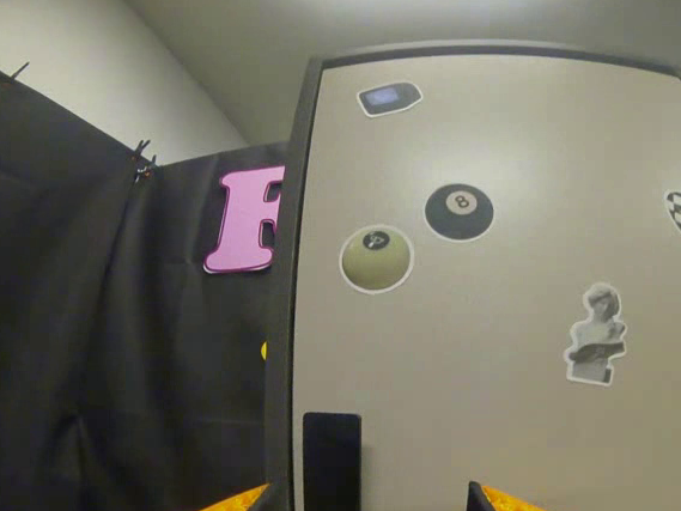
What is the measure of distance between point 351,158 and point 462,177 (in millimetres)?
78

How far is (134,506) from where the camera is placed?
59.8cm

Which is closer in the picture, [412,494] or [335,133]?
[412,494]

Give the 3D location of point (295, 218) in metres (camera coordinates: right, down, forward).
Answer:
(-0.030, -0.028, 0.250)

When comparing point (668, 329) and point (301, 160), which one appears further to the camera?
point (301, 160)

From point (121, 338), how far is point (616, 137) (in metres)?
0.954

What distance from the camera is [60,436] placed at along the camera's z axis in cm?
66.7

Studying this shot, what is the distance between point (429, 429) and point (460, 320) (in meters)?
0.068

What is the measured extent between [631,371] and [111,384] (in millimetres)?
938

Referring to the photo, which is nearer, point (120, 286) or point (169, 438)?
point (169, 438)

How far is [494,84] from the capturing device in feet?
0.890

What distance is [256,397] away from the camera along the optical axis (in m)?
0.680

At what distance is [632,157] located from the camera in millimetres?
209

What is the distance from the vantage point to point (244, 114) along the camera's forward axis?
7.524 ft

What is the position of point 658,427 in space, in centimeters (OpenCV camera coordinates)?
(17.5, 9.6, 13.3)

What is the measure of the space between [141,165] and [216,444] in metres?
1.094

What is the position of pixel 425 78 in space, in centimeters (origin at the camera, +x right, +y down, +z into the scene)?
(6.6, -17.7, 29.2)

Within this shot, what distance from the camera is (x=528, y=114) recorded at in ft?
0.812

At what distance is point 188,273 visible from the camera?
810 mm

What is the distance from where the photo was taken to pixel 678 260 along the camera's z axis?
169mm

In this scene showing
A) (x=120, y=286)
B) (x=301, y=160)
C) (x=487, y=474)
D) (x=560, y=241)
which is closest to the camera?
(x=487, y=474)

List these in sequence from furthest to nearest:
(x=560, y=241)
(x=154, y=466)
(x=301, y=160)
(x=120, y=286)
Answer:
(x=120, y=286) > (x=154, y=466) > (x=301, y=160) > (x=560, y=241)

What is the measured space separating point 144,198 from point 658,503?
1253mm
